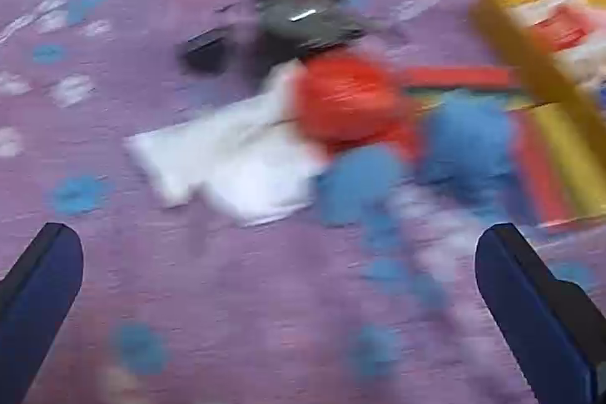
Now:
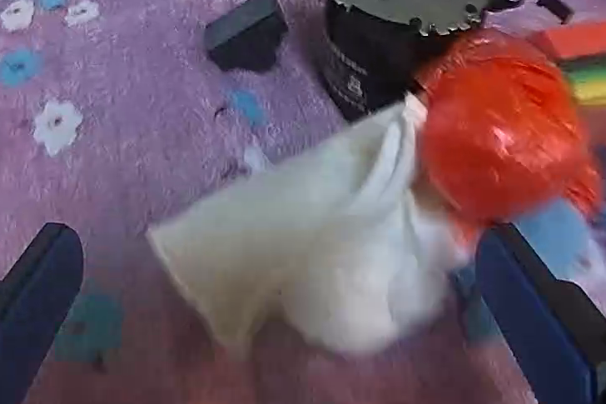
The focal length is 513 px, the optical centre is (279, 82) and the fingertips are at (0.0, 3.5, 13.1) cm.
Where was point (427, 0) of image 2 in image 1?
[312, 30]
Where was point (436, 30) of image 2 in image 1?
[313, 45]
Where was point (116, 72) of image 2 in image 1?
[117, 63]
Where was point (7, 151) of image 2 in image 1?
[38, 97]
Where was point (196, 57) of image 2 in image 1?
[171, 60]
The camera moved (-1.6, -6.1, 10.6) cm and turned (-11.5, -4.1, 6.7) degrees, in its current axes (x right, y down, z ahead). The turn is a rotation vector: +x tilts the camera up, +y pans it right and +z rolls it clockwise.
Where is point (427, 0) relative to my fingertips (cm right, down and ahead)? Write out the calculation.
In image 1: (312, 30)
Lens distortion: small
Corrected for the turn = (312, 30) rotated by (11.5, 4.1, -6.7) degrees = (338, -84)
Disparity in x = 338 − 427 = -89 px
Pixels from centre = 338 − 279 = 59 px
Depth = (focal length × move right − pixels from centre × move ahead) ÷ disparity = (513 × (-1.6) − 59 × 10.6) ÷ (-89) = (-820.8 − 625.4) ÷ (-89) = -1446.2 ÷ (-89) = 16.2 cm
Right of the camera ≈ 4.9 cm
Down from the camera ≈ -2.7 cm
From the fingertips = (right, down, depth) − fingertips = (4.9, -2.7, 16.2) − (0.0, 3.5, 13.1) = (4.9, -6.2, 3.1) cm
Between the fingers? no
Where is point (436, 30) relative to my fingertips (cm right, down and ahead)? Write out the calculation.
In image 1: (313, 45)
Lens distortion: small
Corrected for the turn = (313, 45) rotated by (11.5, 4.1, -6.7) degrees = (341, -68)
Disparity in y = -68 − 30 = -98 px
Pixels from centre = -68 − 82 = -150 px
Depth = (focal length × move down − pixels from centre × move ahead) ÷ disparity = (513 × (-6.1) − (-150) × 10.6) ÷ (-98) = (-3129.3 − (-1590)) ÷ (-98) = -1539.3 ÷ (-98) = 15.7 cm
Right of the camera ≈ 5.0 cm
Down from the camera ≈ -1.7 cm
From the fingertips = (right, down, depth) − fingertips = (5.0, -1.7, 15.7) − (0.0, 3.5, 13.1) = (5.0, -5.2, 2.6) cm
Between the fingers? no
